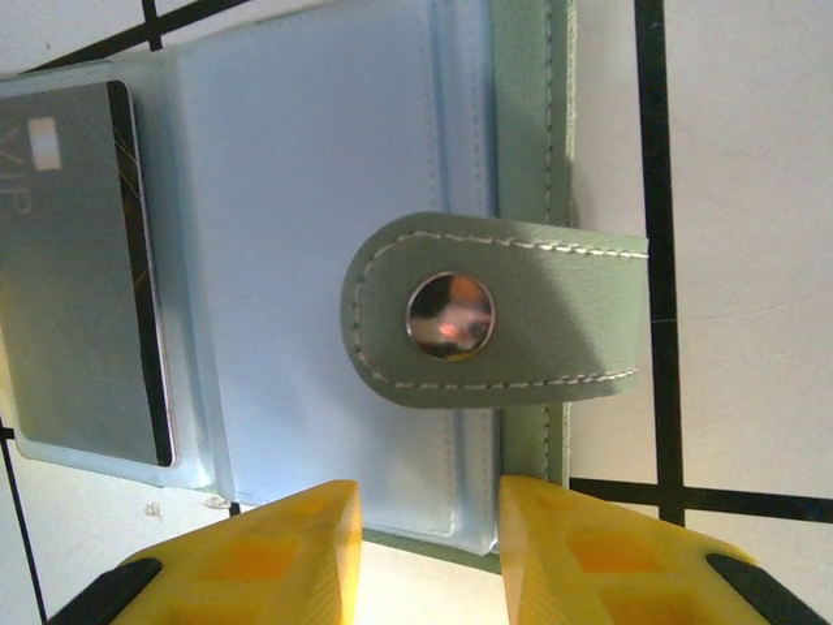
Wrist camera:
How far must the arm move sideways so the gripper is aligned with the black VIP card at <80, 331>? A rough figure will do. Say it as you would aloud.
Left eight centimetres.
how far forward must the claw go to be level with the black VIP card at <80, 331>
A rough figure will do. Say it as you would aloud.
Four centimetres.
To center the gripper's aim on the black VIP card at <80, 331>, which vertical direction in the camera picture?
Up.
